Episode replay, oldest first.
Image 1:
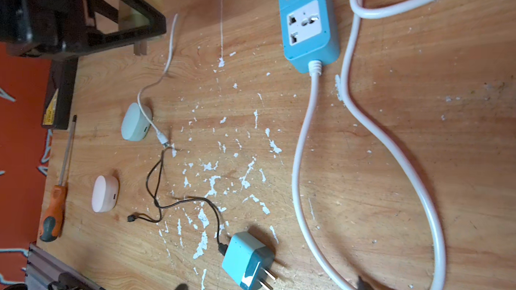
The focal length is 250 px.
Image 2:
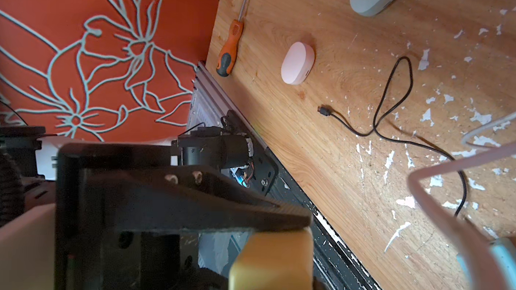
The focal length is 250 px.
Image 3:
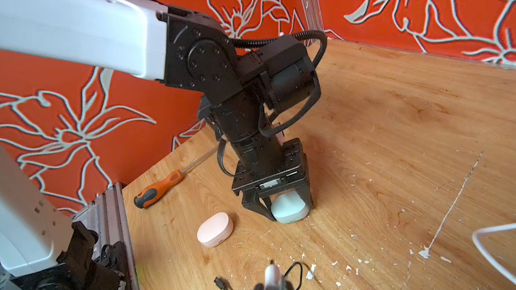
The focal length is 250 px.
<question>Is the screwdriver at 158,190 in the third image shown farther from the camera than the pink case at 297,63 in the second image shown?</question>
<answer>Yep</answer>
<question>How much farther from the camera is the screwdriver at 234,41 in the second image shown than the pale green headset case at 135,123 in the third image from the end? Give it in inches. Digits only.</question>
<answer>4.8</answer>
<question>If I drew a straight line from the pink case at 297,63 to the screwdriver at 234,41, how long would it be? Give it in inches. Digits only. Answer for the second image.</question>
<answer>8.2</answer>
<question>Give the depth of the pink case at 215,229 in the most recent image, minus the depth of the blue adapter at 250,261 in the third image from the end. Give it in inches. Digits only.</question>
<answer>6.2</answer>
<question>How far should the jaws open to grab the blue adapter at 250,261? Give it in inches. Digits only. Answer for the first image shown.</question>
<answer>2.0</answer>
